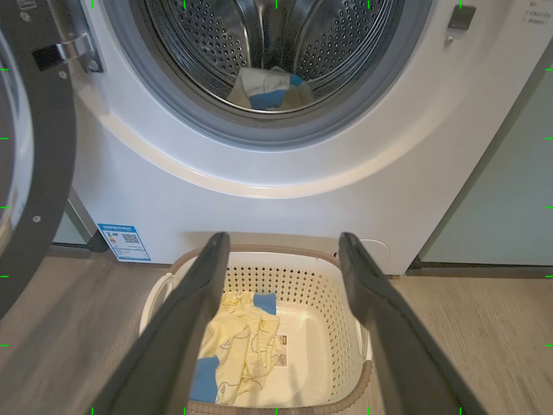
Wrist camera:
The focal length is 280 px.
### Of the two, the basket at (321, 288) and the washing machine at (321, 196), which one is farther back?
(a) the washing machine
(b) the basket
b

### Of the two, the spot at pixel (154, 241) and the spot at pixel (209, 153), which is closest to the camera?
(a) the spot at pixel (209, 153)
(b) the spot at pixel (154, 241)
a

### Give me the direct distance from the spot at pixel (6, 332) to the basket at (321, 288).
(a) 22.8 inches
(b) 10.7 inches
a

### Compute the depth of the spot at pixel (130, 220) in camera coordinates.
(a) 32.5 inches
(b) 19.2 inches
b

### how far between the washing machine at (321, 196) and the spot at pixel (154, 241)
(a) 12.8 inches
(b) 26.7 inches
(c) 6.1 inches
a

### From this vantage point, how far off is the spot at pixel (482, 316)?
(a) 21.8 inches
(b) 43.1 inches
a

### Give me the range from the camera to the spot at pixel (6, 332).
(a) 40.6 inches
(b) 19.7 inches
b

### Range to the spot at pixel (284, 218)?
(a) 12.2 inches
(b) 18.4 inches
b

